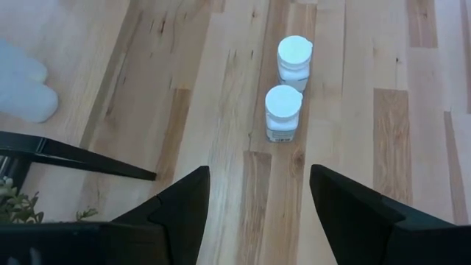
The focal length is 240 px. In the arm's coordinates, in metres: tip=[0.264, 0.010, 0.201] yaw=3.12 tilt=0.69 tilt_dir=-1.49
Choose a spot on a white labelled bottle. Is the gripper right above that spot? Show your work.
White labelled bottle: at (28, 99)
Going straight down, the gripper lands at: (260, 204)
Gap right in the picture ≈ -0.175 m
Gap up in the picture ≈ 0.068 m
Picture right, in the arm's axes = (cos(yaw), sin(yaw)) = (cos(3.12), sin(3.12)) = (-1.000, 0.022)
Picture up, in the arm's axes = (-sin(yaw), cos(yaw)) = (-0.022, -1.000)
Move = gap right · picture right + gap up · picture up = -0.175 · (-1.000, 0.022) + 0.068 · (-0.022, -1.000) = (0.174, -0.072) m
Target = tip + move = (0.264, 0.010) + (0.174, -0.072) = (0.438, -0.062) m
Length of the move = √(0.174² + (-0.072)²) = 0.188 m
Lined up (within 0.02 m)? 0.188 ≥ 0.02, so no
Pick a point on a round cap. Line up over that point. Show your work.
Round cap: at (283, 99)
Going straight down, the gripper lands at: (260, 204)
Gap right in the picture ≈ 0.028 m
Gap up in the picture ≈ 0.103 m
Picture right, in the arm's axes = (cos(yaw), sin(yaw)) = (cos(3.12), sin(3.12)) = (-1.000, 0.022)
Picture up, in the arm's axes = (-sin(yaw), cos(yaw)) = (-0.022, -1.000)
Move = gap right · picture right + gap up · picture up = 0.028 · (-1.000, 0.022) + 0.103 · (-0.022, -1.000) = (-0.030, -0.102) m
Target = tip + move = (0.264, 0.010) + (-0.030, -0.102) = (0.234, -0.092) m
Length of the move = √((-0.030)² + (-0.102)²) = 0.106 m
Lined up already (within 0.02 m)? 0.106 ≥ 0.02, so no
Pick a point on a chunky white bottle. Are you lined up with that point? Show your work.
Chunky white bottle: at (295, 46)
Going straight down, the gripper lands at: (260, 204)
Gap right in the picture ≈ 0.046 m
Gap up in the picture ≈ 0.170 m
Picture right, in the arm's axes = (cos(yaw), sin(yaw)) = (cos(3.12), sin(3.12)) = (-1.000, 0.022)
Picture up, in the arm's axes = (-sin(yaw), cos(yaw)) = (-0.022, -1.000)
Move = gap right · picture right + gap up · picture up = 0.046 · (-1.000, 0.022) + 0.170 · (-0.022, -1.000) = (-0.050, -0.169) m
Target = tip + move = (0.264, 0.010) + (-0.050, -0.169) = (0.214, -0.159) m
Length of the move = √((-0.050)² + (-0.169)²) = 0.176 m
Lined up (within 0.02 m)? 0.176 ≥ 0.02, so no
